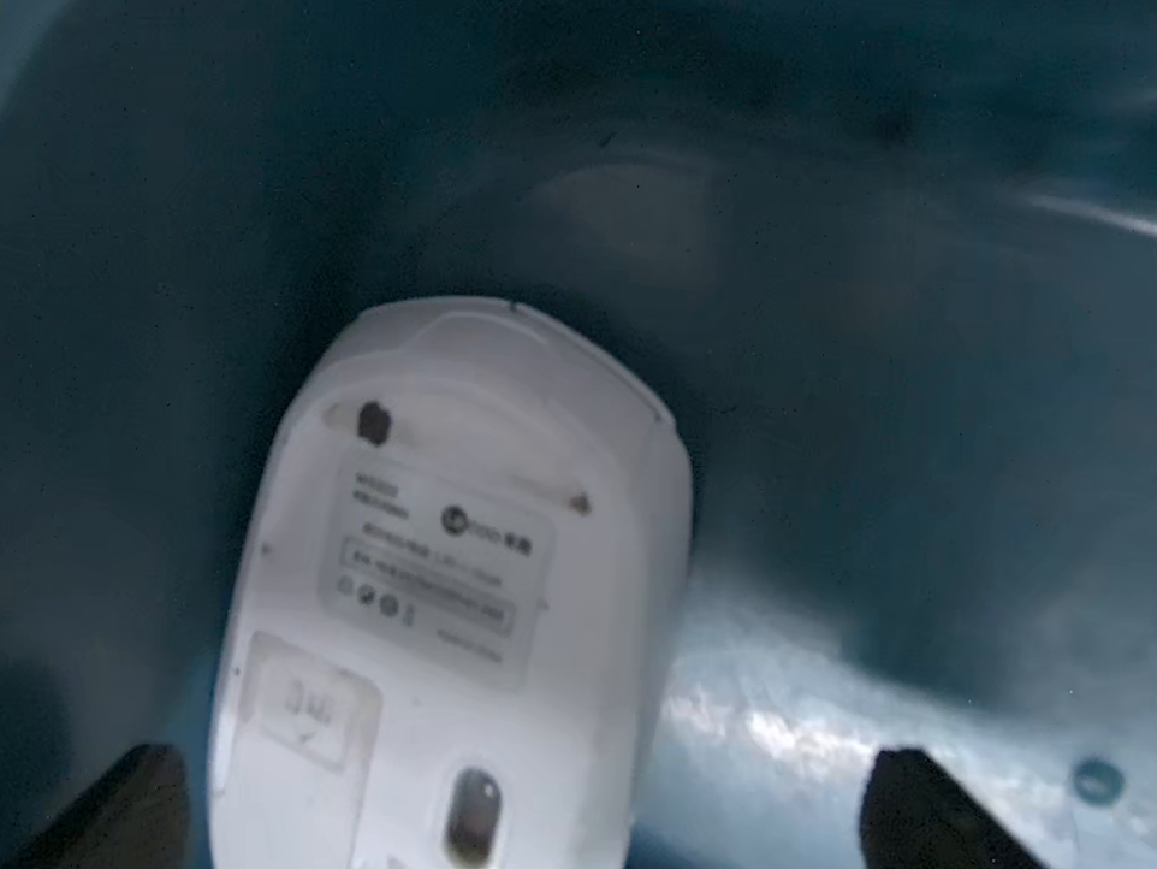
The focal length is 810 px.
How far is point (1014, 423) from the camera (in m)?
0.09
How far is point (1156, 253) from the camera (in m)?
0.09
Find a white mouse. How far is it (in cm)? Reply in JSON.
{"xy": [454, 666], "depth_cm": 8.9}
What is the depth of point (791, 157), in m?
0.10
